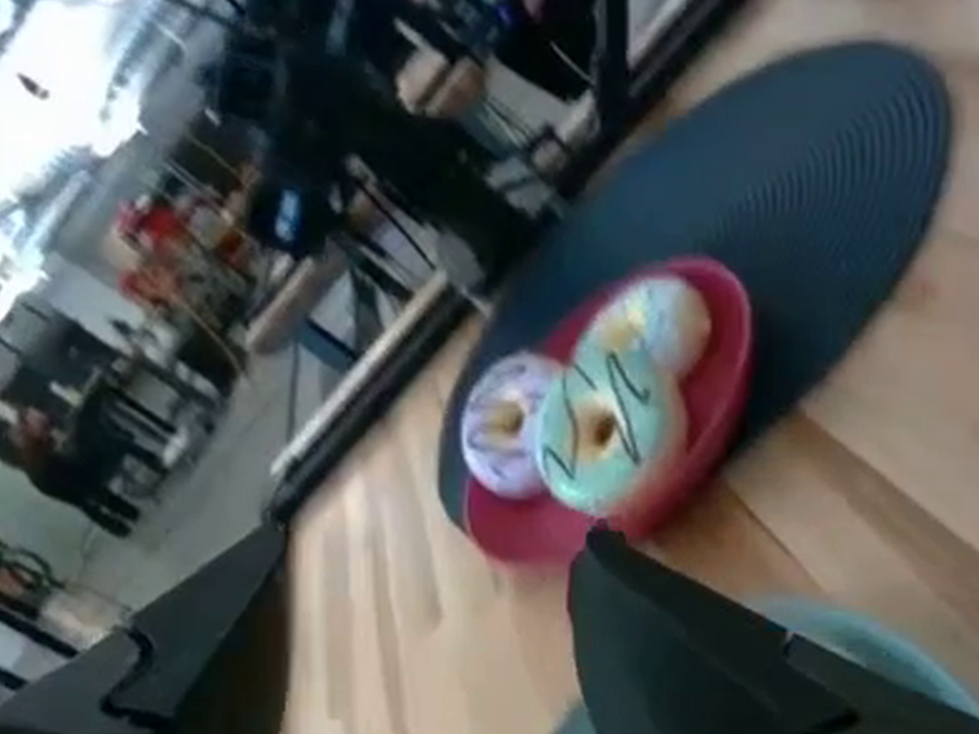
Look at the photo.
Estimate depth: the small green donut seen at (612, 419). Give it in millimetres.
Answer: 404
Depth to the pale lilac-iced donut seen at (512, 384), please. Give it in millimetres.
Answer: 490
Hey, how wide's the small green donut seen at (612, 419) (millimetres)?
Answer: 80
